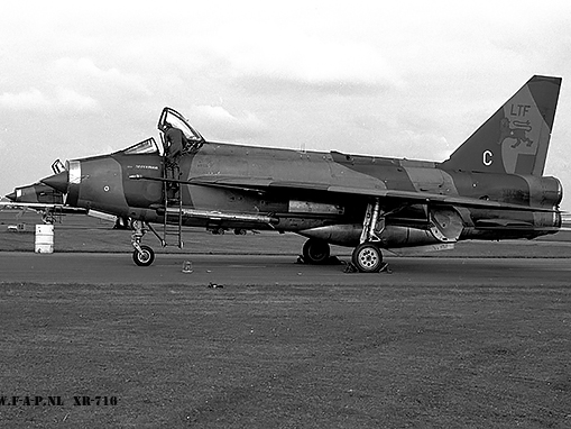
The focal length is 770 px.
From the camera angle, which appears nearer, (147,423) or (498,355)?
(147,423)

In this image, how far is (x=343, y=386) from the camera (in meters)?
6.44

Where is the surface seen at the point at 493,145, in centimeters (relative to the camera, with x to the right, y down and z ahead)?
(635, -211, 2364)

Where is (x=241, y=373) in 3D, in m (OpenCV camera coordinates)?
(-0.39, 1.42, 6.85)

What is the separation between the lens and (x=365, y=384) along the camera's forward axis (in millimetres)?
6555

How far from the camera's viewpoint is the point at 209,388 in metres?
6.25

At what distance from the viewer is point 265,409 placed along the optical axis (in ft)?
18.6

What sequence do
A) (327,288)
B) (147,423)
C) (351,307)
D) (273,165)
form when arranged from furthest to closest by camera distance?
(273,165) > (327,288) > (351,307) > (147,423)

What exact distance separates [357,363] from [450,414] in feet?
6.06

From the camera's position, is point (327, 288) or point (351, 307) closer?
point (351, 307)

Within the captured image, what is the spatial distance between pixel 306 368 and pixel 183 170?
13703 mm

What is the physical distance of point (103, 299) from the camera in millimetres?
12001

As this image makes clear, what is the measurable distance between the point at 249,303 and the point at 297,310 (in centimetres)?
102

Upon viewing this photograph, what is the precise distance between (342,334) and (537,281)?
10392 millimetres

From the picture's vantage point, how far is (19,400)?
18.6 feet

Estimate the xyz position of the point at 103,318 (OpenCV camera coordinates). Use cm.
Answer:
(-236, 135, 993)

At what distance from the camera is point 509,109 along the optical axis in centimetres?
2370

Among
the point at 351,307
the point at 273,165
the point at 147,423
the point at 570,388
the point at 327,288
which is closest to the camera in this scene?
the point at 147,423

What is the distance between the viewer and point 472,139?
23639mm

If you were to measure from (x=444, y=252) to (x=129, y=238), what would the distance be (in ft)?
47.6

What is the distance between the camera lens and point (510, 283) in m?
17.2

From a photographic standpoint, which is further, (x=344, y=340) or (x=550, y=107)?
(x=550, y=107)

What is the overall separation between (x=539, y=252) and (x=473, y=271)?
12690 mm
